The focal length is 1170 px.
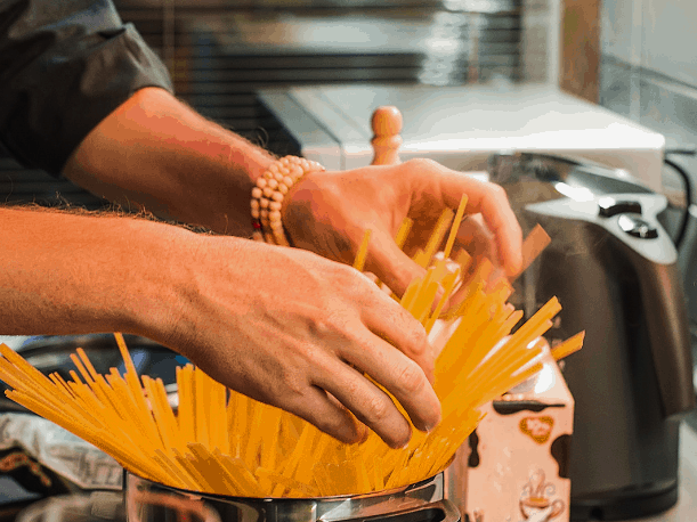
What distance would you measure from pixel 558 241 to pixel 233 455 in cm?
36

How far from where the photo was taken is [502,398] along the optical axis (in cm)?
87

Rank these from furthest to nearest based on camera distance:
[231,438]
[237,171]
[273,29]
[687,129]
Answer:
1. [273,29]
2. [687,129]
3. [237,171]
4. [231,438]

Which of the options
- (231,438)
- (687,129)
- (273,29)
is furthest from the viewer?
(273,29)

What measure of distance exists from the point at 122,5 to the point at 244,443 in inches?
58.5

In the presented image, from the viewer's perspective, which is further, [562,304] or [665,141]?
[665,141]

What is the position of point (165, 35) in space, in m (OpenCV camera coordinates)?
(-0.33, -0.40, 2.08)

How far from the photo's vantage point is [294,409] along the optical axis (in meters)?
0.59

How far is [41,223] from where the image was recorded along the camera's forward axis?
597 mm

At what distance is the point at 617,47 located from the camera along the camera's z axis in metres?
1.56

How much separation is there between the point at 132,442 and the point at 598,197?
0.50 metres

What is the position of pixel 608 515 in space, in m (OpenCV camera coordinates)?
(0.22, 0.21, 0.99)

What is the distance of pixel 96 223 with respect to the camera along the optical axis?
598mm

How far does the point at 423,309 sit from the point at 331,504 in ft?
0.50

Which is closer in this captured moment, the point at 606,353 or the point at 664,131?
the point at 606,353

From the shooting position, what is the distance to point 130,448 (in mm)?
685

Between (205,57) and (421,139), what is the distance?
3.17 ft

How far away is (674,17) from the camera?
134 centimetres

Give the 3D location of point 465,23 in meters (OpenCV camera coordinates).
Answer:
(0.22, -0.44, 2.15)

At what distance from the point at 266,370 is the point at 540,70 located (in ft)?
5.37

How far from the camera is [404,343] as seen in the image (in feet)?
1.94

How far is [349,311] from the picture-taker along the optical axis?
579 mm
